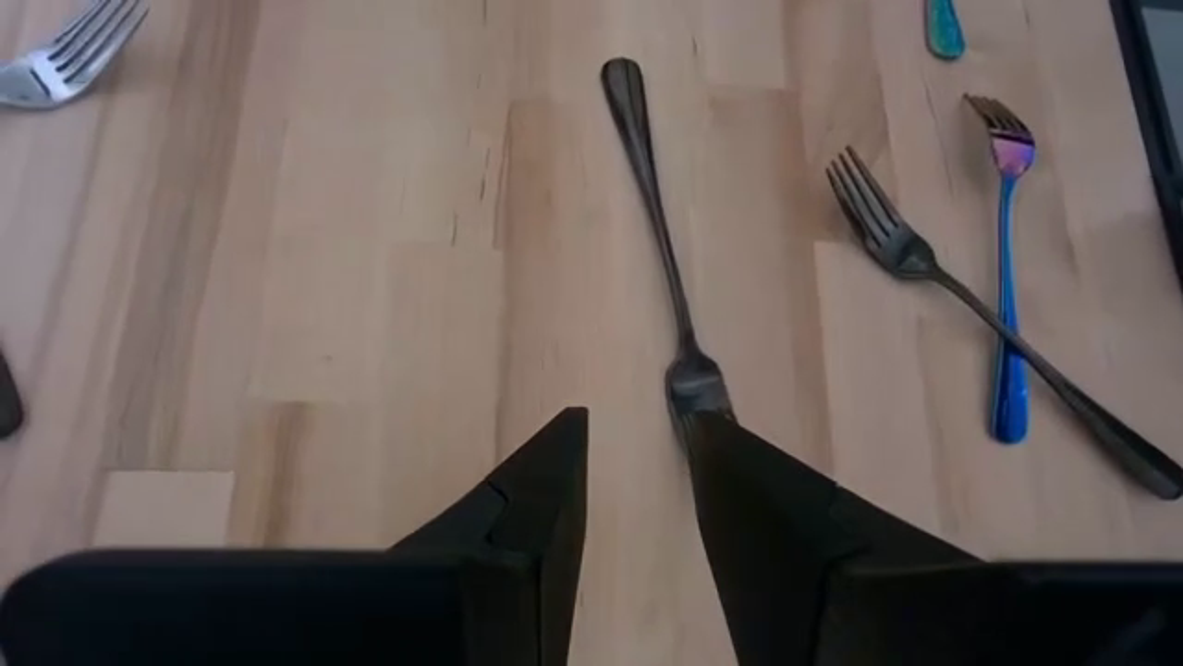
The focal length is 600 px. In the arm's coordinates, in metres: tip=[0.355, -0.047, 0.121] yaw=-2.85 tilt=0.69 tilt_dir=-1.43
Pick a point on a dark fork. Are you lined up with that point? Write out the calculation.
Dark fork: pixel (658, 241)
Where the gripper would land if it went straight down: (580, 496)
Offset right in the picture: about 0.032 m
Offset up in the picture: about 0.107 m
Picture right, in the arm's axes = (cos(yaw), sin(yaw)) = (cos(-2.85), sin(-2.85)) = (-0.958, -0.287)
Picture up, in the arm's axes = (-sin(yaw), cos(yaw)) = (0.287, -0.958)
Move = offset right * picture right + offset up * picture up = 0.032 * (-0.958, -0.287) + 0.107 * (0.287, -0.958) = (0.000, -0.112) m
Target = tip + move = (0.355, -0.047) + (0.000, -0.112) = (0.355, -0.159) m
Length of the move = sqrt(0.000^2 + (-0.112)^2) = 0.112 m
Lined up (within 0.02 m)? 0.112 >= 0.02, so no
